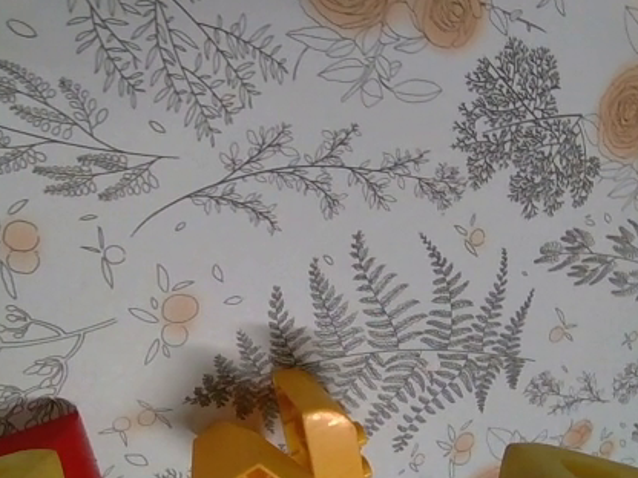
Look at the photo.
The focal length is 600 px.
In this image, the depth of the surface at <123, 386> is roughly 0.206m.
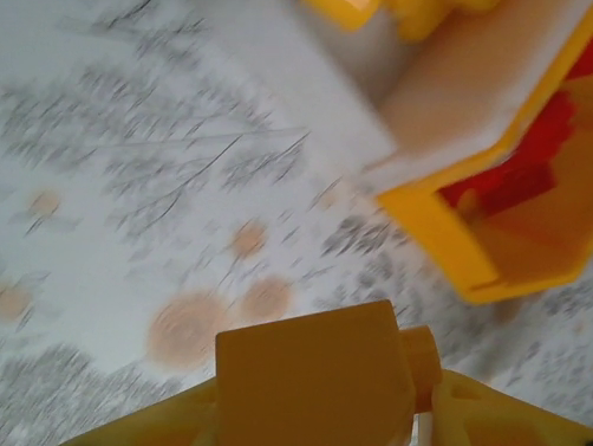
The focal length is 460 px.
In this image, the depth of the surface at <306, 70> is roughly 0.183m.
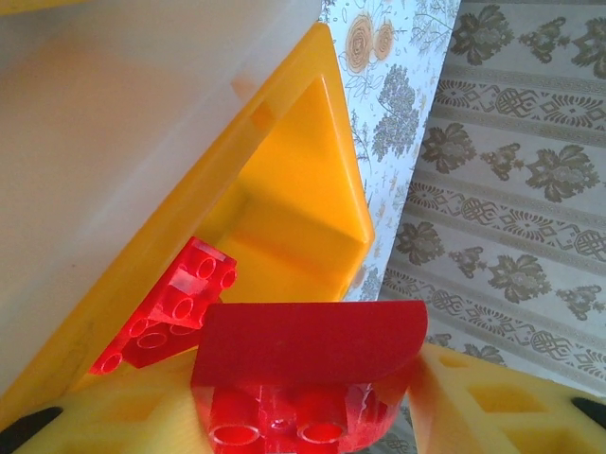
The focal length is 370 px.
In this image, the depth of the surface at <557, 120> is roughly 0.426m.
